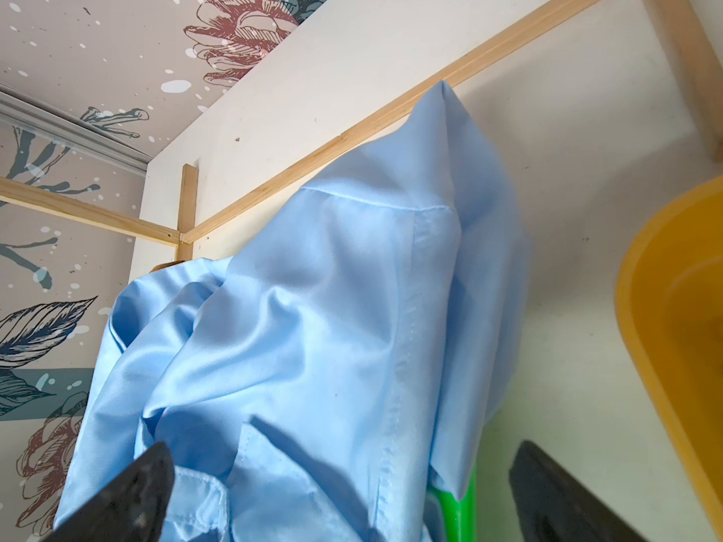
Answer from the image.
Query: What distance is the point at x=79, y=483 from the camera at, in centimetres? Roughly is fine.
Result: 20 cm
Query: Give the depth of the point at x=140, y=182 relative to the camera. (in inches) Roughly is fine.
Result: 32 in
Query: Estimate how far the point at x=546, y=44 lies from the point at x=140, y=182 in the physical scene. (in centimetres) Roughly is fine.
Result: 90 cm
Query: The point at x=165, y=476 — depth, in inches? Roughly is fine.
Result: 4 in
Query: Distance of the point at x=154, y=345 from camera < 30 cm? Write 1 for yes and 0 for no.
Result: 1
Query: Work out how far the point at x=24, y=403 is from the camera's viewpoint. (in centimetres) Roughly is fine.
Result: 60 cm
